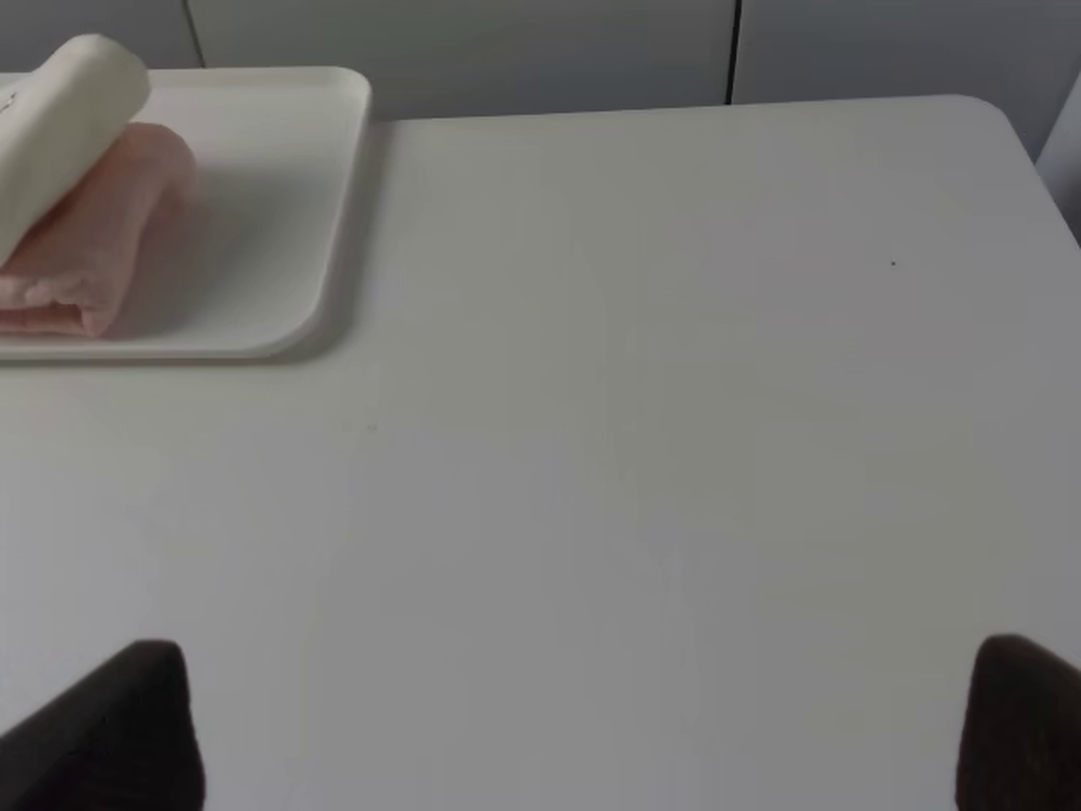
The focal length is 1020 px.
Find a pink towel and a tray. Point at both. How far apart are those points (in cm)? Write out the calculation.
Pink towel: at (65, 279), depth ≈ 50.3 cm
Tray: at (272, 134), depth ≈ 65.8 cm
Difference across the image ≈ 12.9 cm
Depth difference = 65.8 − 50.3 = 15.5 cm
Total distance = √(difference across the image² + depth difference²) = √(12.9² + 15.5²) = 20.2 cm
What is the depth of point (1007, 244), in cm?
56.2
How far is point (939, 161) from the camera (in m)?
0.613
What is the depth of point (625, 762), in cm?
38.0
